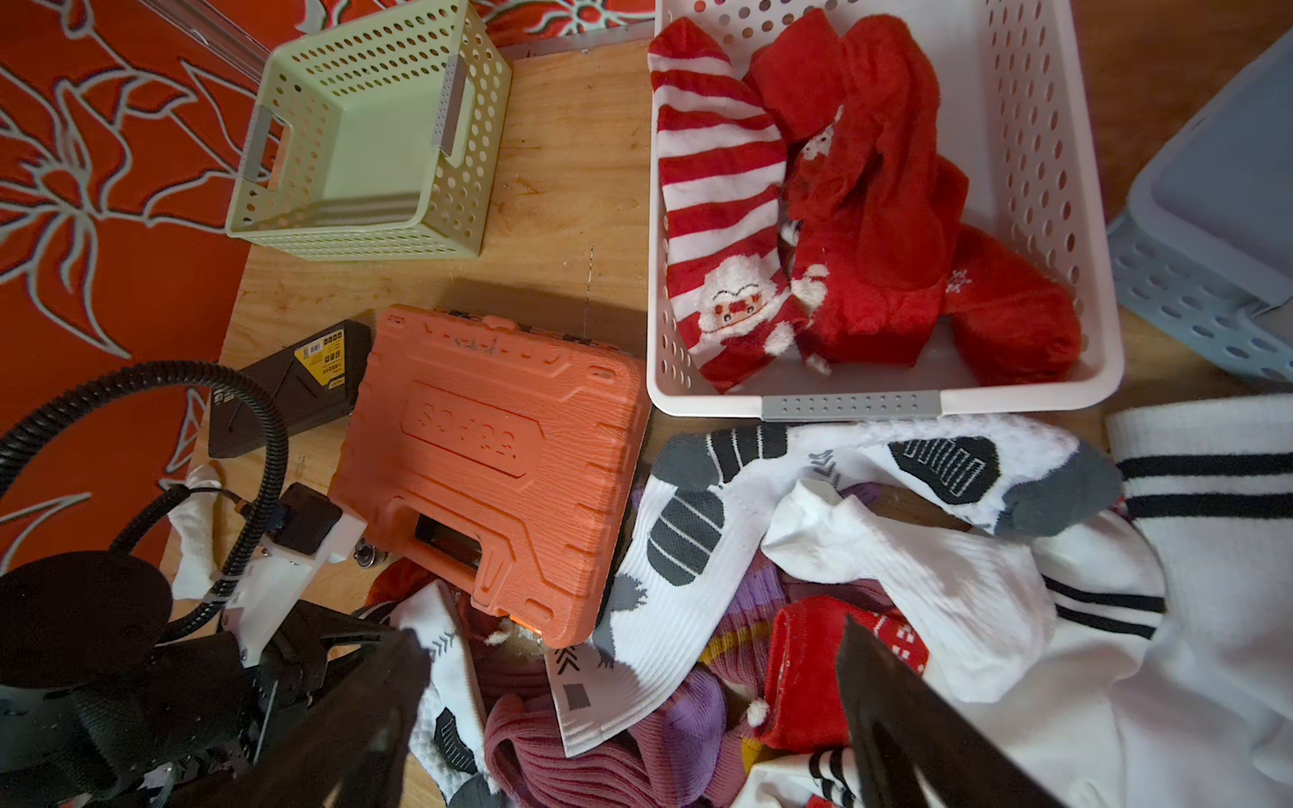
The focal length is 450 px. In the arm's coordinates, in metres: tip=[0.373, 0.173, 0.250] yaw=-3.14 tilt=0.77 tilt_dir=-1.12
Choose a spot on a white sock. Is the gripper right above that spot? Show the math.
White sock: at (963, 584)
Going straight down, the gripper lands at: (765, 553)
Offset right in the picture ≈ 0.098 m
Offset up in the picture ≈ -0.007 m
Picture right, in the arm's axes = (cos(yaw), sin(yaw)) = (cos(-3.14), sin(-3.14)) = (-1.000, -0.002)
Picture up, in the arm's axes = (-sin(yaw), cos(yaw)) = (0.002, -1.000)
Move = offset right × picture right + offset up × picture up = 0.098 × (-1.000, -0.002) + (-0.007) × (0.002, -1.000) = (-0.098, 0.007) m
New position = tip + move = (0.373, 0.173) + (-0.098, 0.007) = (0.275, 0.180) m
Length of the move = √((-0.098)² + 0.007²) = 0.098 m
Lined up (within 0.02 m)? 0.098 ≥ 0.02, so no
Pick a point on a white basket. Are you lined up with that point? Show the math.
White basket: at (999, 46)
Going straight down, the gripper lands at: (765, 553)
Offset right in the picture ≈ 0.153 m
Offset up in the picture ≈ 0.282 m
Picture right, in the arm's axes = (cos(yaw), sin(yaw)) = (cos(-3.14), sin(-3.14)) = (-1.000, -0.002)
Picture up, in the arm's axes = (-sin(yaw), cos(yaw)) = (0.002, -1.000)
Move = offset right × picture right + offset up × picture up = 0.153 × (-1.000, -0.002) + 0.282 × (0.002, -1.000) = (-0.152, -0.282) m
New position = tip + move = (0.373, 0.173) + (-0.152, -0.282) = (0.221, -0.109) m
Length of the move = √((-0.152)² + (-0.282)²) = 0.320 m
Lined up (within 0.02 m)? 0.320 ≥ 0.02, so no
